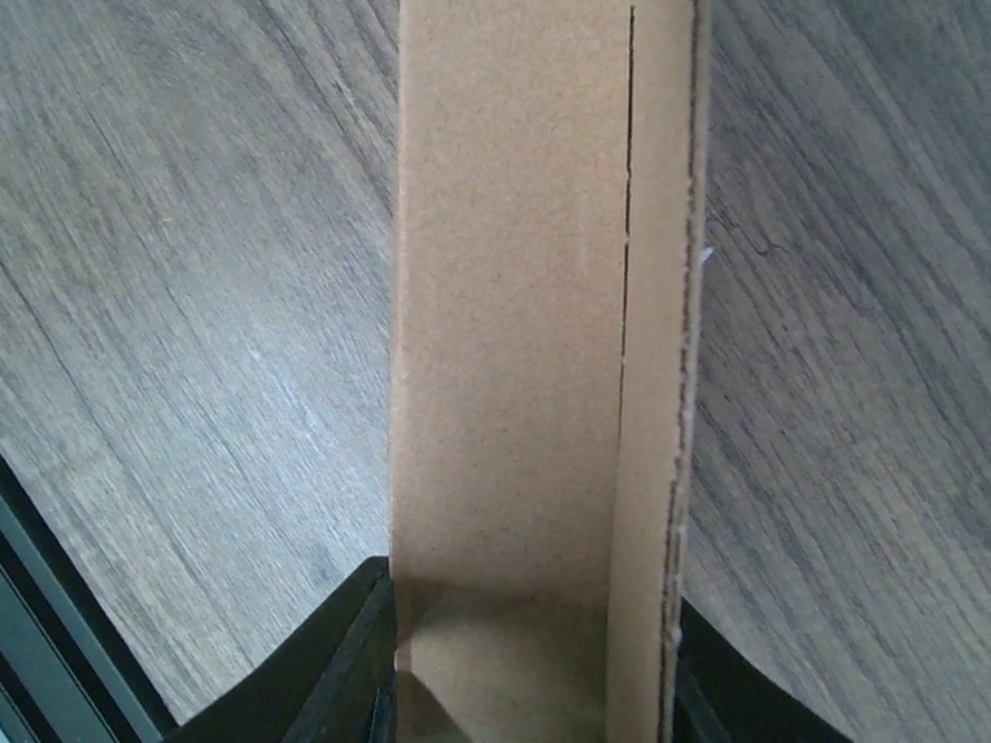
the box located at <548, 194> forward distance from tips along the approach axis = 0.008 m
